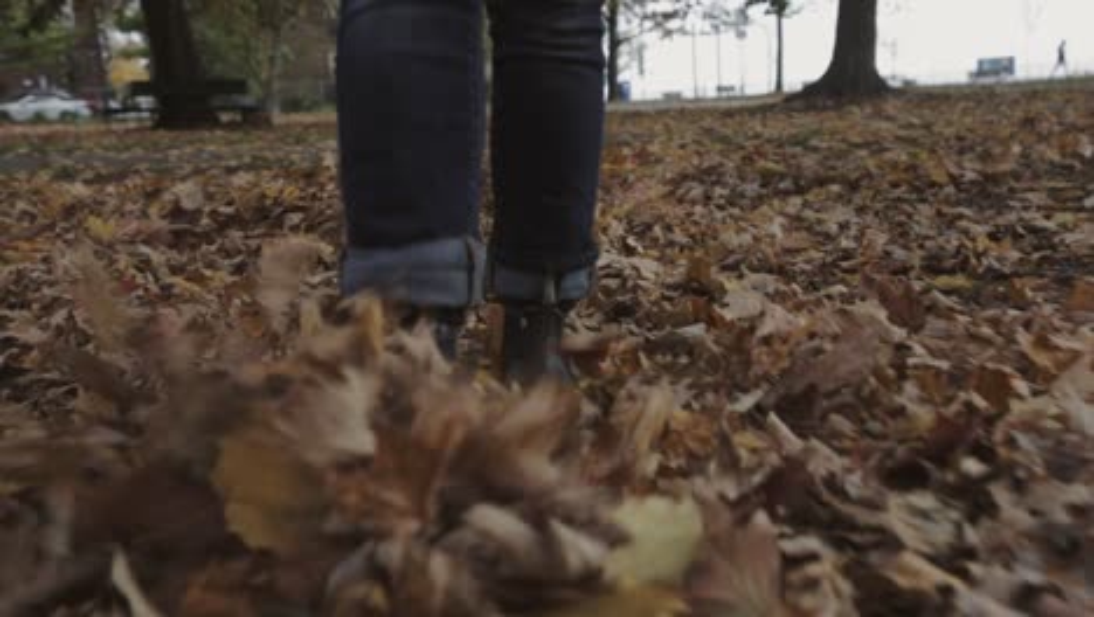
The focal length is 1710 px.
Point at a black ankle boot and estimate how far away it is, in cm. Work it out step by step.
Position in the image: (534, 344)
Edge pixels: (529, 304), (538, 379)
Apparent size = sqrt((538 - 529)**2 + (379 - 304)**2) = 76 px
True size ~ 10.1 cm
Depth = focal length * true size / apparent size = 1710 * 10.1 / 76 = 227.2 cm
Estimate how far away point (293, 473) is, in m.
1.601
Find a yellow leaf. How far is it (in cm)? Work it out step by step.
Position in the image: (267, 491)
Edge pixels: (230, 433), (305, 545)
Apparent size = sqrt((305 - 230)**2 + (545 - 433)**2) = 135 px
True size ~ 12.6 cm
Depth = focal length * true size / apparent size = 1710 * 12.6 / 135 = 159.6 cm
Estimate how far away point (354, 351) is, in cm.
173.6
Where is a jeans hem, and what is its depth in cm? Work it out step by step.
Position in the image: (419, 272)
Edge pixels: (342, 272), (482, 272)
Apparent size = 482 - 342 = 140 px
True size ~ 17.7 cm
Depth = focal length * true size / apparent size = 1710 * 17.7 / 140 = 216.2 cm
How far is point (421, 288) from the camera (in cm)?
214.7
